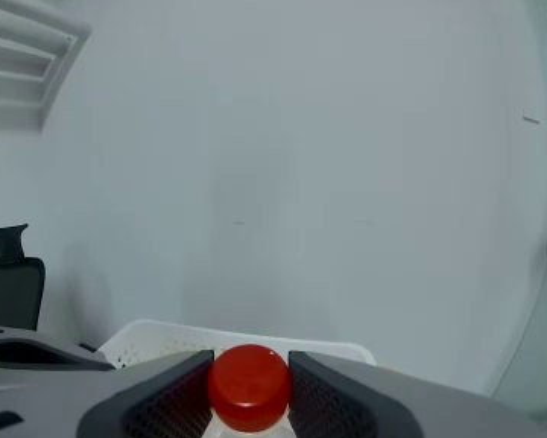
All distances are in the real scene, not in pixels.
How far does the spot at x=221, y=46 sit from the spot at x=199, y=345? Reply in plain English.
roughly 889mm
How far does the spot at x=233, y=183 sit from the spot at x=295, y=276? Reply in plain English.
roughly 385mm
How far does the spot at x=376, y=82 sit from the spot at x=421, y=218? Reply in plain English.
roughly 440mm
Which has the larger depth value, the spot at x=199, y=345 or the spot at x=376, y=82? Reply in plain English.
I'd go with the spot at x=376, y=82.
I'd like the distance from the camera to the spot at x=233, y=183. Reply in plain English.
Around 772mm.
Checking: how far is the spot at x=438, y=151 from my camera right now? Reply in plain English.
I'd estimate 630mm.
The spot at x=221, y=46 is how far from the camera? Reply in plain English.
Around 694mm.
